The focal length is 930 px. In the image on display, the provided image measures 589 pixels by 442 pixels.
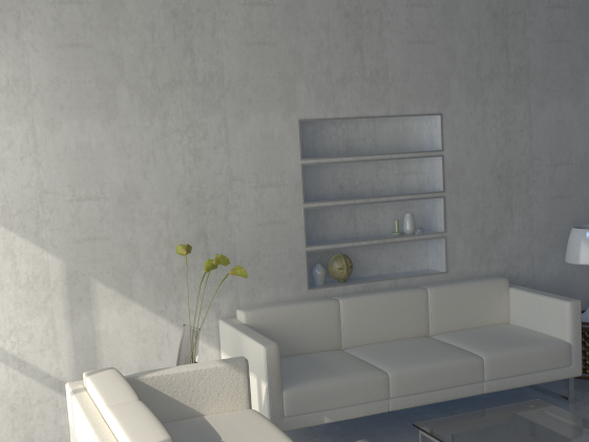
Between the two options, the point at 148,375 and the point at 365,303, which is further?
the point at 365,303

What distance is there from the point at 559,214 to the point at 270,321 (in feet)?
7.08

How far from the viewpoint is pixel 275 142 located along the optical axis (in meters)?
5.30

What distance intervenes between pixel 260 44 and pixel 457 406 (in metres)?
2.32

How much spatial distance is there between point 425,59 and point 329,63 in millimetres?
629

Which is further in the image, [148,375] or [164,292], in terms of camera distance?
[164,292]

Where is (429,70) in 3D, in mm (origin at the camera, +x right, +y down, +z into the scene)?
(817, -903, 5607)

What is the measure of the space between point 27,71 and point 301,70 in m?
1.47

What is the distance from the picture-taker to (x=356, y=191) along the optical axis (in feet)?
18.8

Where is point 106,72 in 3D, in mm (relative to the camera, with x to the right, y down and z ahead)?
(-970, -765, 4953)

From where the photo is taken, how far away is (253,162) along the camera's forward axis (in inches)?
207

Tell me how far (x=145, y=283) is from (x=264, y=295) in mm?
681

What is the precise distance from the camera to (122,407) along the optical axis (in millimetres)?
3394

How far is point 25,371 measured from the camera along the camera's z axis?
4.92 meters

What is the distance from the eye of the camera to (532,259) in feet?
19.6

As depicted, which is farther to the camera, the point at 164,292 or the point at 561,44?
the point at 561,44

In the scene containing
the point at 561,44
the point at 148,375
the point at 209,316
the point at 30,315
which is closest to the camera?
the point at 148,375

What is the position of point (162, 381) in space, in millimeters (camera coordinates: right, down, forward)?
(-579, 706, 4111)

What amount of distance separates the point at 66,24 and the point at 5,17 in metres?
0.29

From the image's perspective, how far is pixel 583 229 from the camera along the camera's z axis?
18.4 ft

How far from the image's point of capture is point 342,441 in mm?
4796

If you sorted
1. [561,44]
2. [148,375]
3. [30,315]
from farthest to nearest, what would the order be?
[561,44] → [30,315] → [148,375]

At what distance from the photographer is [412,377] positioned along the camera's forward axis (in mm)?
4757
